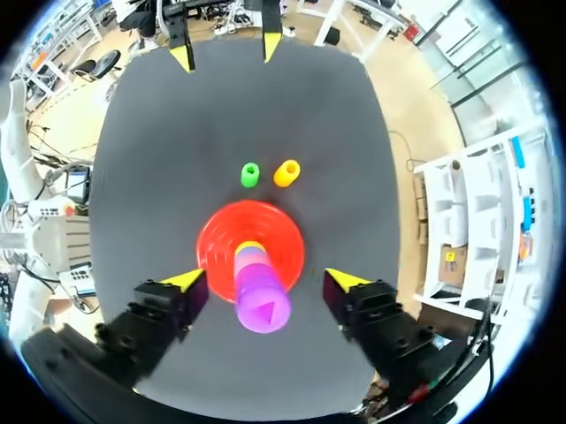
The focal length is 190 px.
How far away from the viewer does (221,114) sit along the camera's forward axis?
31.3 centimetres

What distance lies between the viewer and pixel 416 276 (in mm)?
1178

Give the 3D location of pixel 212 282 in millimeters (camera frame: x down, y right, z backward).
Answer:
(117, -92, -262)

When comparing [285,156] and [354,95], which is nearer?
[285,156]

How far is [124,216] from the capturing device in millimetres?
271

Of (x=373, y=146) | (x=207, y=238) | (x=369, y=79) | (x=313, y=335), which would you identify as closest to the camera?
(x=207, y=238)

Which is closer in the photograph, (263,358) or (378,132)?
(263,358)

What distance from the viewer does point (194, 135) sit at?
0.303 m

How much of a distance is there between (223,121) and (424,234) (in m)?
1.634

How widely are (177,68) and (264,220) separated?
41.1cm

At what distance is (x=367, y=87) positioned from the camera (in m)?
0.370

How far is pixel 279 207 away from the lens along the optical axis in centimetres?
31.1

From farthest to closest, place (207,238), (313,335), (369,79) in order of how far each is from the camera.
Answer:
(369,79) → (313,335) → (207,238)

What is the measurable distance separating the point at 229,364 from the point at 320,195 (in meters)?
0.382

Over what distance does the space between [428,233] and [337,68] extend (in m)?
1.473

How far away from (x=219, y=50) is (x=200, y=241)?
1.456ft

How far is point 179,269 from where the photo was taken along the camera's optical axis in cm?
27.9

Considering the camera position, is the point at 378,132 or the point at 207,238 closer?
the point at 207,238

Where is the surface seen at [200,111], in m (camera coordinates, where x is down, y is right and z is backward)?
(-0.183, -0.139, -0.309)

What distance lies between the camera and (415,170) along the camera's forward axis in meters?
1.229

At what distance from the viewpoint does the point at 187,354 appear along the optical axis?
0.849 ft

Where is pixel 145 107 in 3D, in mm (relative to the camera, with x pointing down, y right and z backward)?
(-215, -275, -294)

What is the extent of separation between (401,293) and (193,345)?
157.4 cm
